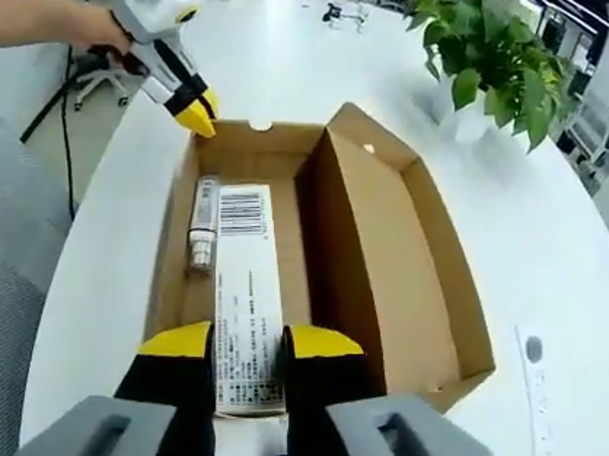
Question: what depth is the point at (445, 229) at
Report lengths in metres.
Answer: around 0.348 metres

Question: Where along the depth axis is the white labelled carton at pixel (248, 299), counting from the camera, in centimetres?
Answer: around 11.9 centimetres

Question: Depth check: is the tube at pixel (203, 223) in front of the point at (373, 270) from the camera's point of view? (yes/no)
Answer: no

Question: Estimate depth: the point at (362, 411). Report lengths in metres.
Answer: around 0.063 metres

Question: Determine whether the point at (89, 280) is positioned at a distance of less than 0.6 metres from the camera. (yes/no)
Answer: yes

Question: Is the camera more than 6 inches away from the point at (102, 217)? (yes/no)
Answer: yes

